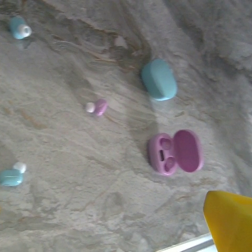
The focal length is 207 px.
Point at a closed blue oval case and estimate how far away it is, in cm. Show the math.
Position in the image: (158, 79)
Opposite edges: (149, 61), (168, 98)
Size in the image = √((168 - 149)² + (98 - 61)²) = 42 px
Actual size ≈ 5.8 cm
Depth = focal length · actual size / size in the image = 207 · 5.8 / 42 = 28.6 cm
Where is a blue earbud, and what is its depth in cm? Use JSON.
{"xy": [20, 27], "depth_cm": 20.5}
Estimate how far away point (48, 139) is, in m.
0.23
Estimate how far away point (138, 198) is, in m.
0.28
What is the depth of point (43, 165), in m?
0.22
